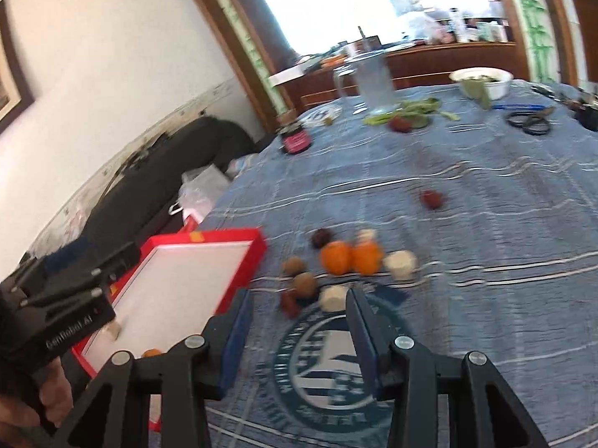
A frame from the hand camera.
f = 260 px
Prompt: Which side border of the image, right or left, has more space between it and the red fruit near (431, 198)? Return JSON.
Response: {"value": "left"}

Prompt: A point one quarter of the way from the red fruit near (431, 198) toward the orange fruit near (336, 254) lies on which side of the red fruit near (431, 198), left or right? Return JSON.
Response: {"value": "left"}

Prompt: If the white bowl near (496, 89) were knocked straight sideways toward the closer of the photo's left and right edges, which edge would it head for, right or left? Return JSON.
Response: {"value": "right"}

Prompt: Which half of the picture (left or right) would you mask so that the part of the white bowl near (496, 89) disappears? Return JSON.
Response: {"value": "right"}

